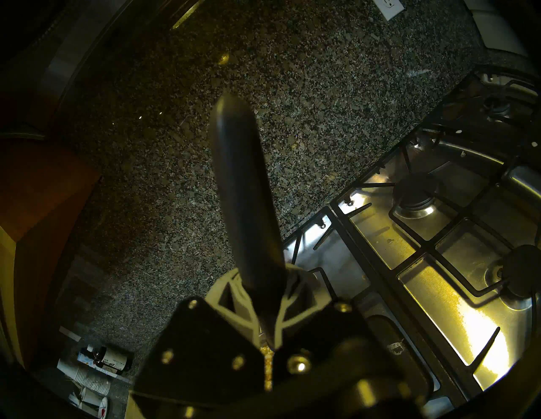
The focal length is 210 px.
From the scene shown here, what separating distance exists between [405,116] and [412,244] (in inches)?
14.48

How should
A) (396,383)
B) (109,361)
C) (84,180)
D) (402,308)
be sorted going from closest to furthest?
(396,383) < (402,308) < (84,180) < (109,361)

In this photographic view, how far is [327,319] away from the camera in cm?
7.1

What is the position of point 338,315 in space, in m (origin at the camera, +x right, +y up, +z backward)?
(0.026, -0.040, -0.072)

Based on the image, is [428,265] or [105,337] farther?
[105,337]

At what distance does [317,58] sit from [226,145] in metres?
0.45

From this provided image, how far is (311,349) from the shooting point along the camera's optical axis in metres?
0.06

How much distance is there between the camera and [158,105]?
1.309ft

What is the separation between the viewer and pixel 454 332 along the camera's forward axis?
0.663 ft

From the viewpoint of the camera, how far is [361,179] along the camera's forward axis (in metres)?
0.46

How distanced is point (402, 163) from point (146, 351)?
1.08 metres

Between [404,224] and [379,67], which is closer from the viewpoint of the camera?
[404,224]

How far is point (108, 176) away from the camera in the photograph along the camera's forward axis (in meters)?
0.45

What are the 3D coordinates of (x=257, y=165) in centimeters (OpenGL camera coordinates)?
(-0.4, 1.6, -8.0)

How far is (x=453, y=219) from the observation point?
0.859 ft

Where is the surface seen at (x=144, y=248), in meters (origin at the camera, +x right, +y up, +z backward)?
(-0.346, -0.116, -0.554)

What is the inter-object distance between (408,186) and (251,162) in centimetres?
39.3

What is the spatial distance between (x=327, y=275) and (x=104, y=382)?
4.120ft

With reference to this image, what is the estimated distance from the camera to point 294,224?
1.908 feet

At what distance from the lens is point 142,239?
0.54 m

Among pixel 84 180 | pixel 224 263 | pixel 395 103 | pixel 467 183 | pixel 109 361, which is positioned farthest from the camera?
pixel 109 361

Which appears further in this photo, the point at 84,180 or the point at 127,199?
the point at 127,199

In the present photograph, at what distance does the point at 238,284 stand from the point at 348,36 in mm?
526
